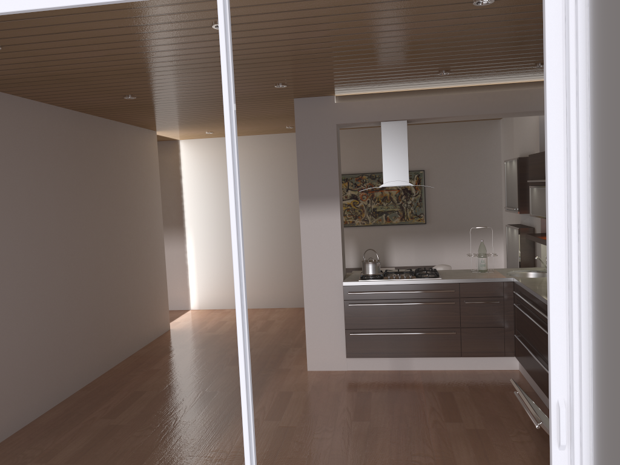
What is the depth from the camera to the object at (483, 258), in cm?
538.8
